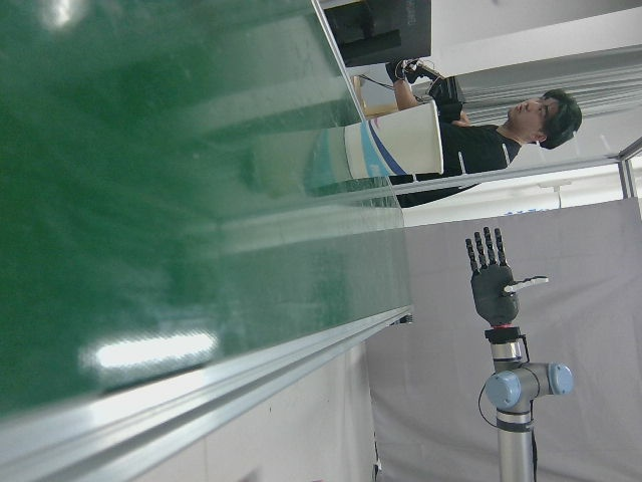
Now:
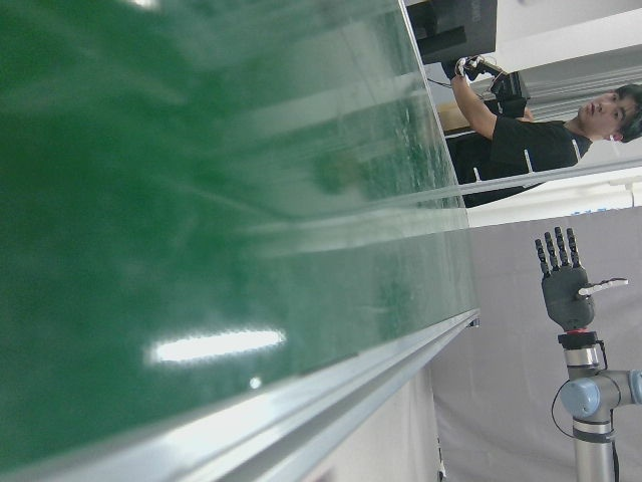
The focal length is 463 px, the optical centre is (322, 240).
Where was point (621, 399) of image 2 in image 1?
[540, 390]
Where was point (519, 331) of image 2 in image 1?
[451, 327]
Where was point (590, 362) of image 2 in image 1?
[514, 355]
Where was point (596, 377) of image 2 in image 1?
[518, 369]
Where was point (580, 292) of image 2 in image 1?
[505, 289]
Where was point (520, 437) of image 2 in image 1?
[451, 428]
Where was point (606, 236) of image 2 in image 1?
[531, 236]
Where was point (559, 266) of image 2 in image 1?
[487, 264]
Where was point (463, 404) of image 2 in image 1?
[399, 398]
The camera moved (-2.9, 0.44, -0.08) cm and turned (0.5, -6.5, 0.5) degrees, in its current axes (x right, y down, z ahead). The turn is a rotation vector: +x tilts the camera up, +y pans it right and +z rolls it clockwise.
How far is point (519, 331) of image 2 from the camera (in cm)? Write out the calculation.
Same point in image 1: (451, 327)
Lens distortion: small
Corrected for the turn = (451, 327) rotated by (-0.5, 6.5, -0.5) degrees = (511, 333)
Shift in x = 511 - 519 = -8 px, too small to triangulate
Depth ~ 153.6 cm
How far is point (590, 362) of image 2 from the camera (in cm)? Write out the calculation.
Same point in image 1: (514, 355)
Lens distortion: small
Corrected for the turn = (514, 355) rotated by (-0.5, 6.5, -0.5) degrees = (581, 364)
Shift in x = 581 - 590 = -9 px, too small to triangulate
Depth ~ 113.9 cm
